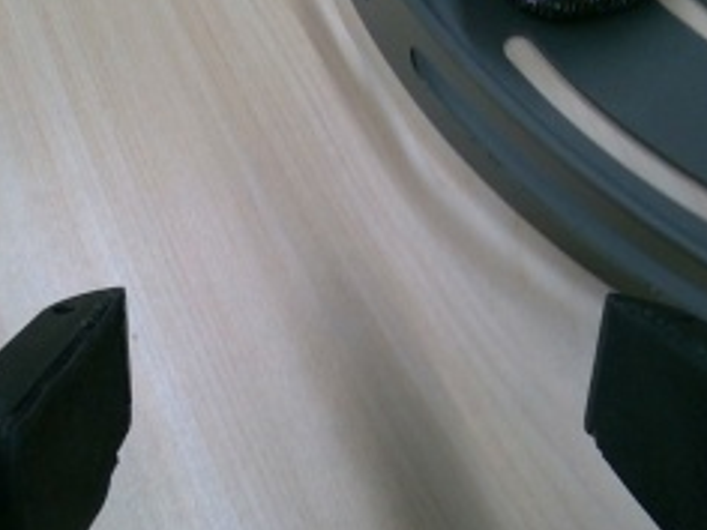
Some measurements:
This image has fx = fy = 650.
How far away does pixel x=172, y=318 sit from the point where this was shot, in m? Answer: 0.170
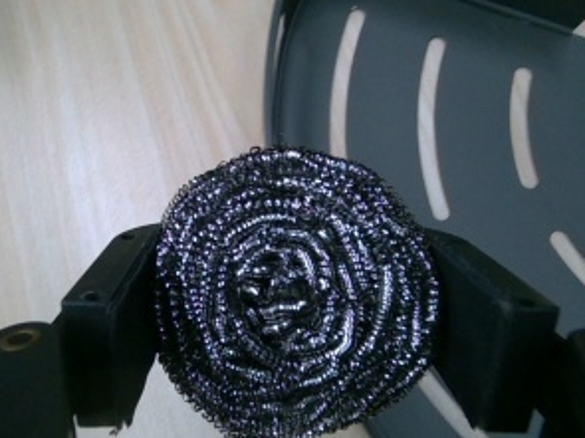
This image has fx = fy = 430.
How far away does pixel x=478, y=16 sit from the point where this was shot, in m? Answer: 0.213
